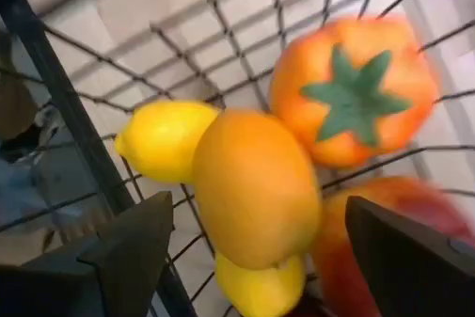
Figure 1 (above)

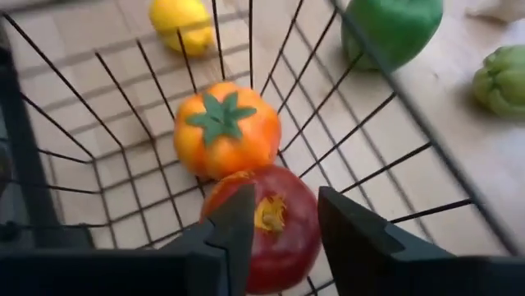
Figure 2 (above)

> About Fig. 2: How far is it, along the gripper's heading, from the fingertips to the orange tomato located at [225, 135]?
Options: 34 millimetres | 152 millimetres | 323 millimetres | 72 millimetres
72 millimetres
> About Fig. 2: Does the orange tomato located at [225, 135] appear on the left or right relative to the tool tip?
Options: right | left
left
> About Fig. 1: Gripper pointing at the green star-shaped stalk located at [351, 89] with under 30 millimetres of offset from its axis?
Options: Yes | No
No
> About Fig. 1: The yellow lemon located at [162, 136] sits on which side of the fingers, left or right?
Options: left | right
left
